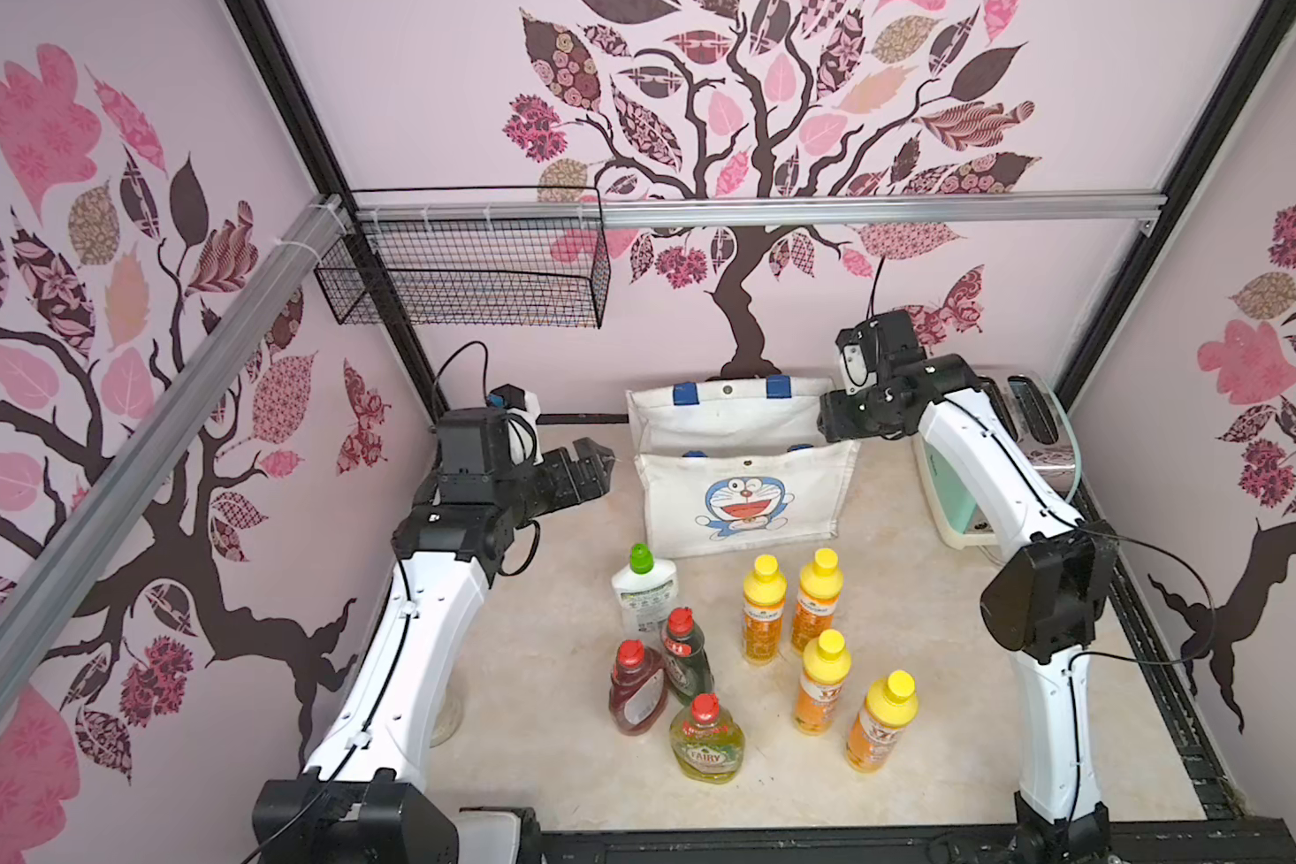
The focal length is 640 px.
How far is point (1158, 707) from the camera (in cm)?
88.7
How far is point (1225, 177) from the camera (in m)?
0.887
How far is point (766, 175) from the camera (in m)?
0.936
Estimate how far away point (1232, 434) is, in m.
0.852
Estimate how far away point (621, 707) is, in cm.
77.3
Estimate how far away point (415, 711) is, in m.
0.443
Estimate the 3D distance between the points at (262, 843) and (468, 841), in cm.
19.5
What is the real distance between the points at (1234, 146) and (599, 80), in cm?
85.0
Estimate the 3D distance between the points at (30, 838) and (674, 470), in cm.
68.3
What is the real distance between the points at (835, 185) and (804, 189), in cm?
4.7
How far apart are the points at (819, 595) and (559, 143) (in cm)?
70.5
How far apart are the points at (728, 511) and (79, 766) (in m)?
0.726
